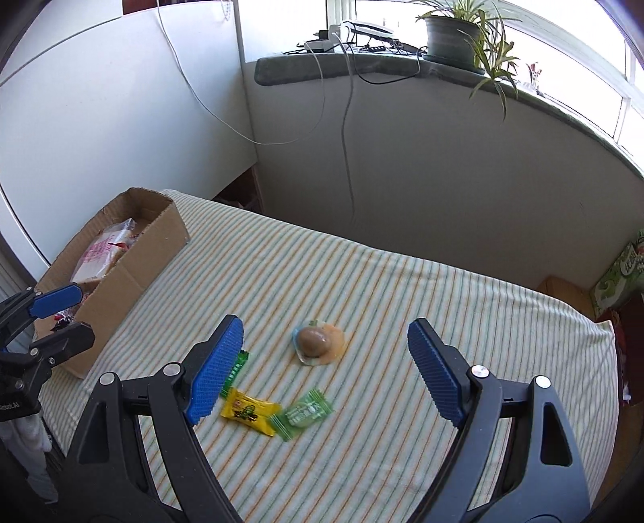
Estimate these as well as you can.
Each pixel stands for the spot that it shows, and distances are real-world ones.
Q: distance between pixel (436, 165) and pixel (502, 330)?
39.9 cm.
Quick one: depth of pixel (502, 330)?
19.0 cm.
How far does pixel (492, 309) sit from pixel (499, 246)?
42.7 cm.
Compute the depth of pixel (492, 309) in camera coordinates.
20.6 cm.
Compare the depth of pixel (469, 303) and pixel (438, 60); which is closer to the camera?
Pixel (469, 303).
